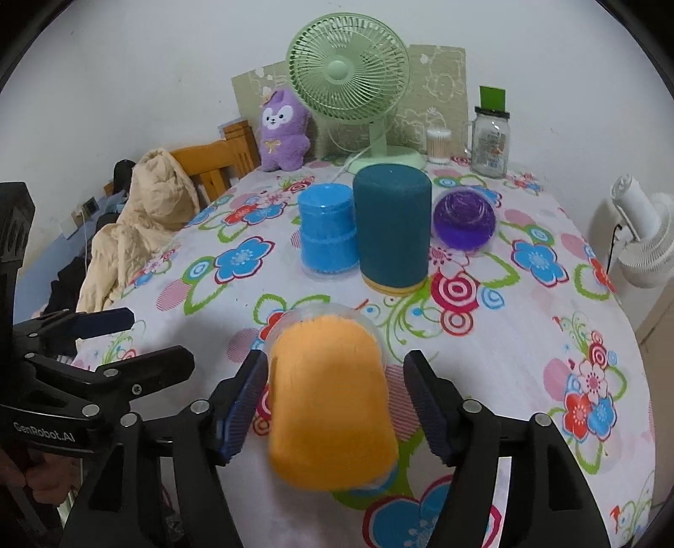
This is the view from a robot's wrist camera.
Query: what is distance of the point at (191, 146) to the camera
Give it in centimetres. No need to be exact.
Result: It's roughly 67 centimetres from the lens.
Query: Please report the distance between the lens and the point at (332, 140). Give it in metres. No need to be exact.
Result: It's 0.60 metres away.
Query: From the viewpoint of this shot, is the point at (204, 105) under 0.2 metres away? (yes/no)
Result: no
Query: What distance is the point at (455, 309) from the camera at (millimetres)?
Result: 215 millimetres, roughly.
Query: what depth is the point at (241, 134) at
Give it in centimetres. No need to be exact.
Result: About 59 centimetres.
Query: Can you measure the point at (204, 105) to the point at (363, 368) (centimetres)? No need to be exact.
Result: Straight line: 86 centimetres.
